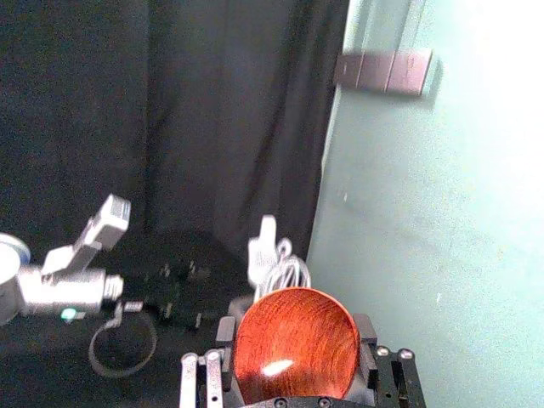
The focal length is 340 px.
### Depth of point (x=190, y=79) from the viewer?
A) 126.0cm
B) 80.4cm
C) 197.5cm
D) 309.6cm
B

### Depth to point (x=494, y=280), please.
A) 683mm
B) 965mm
A

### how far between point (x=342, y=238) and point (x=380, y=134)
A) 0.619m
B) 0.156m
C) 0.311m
C

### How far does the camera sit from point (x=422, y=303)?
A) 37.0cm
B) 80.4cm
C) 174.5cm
B

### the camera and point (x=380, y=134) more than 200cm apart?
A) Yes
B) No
B

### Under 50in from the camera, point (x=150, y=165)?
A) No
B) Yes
B

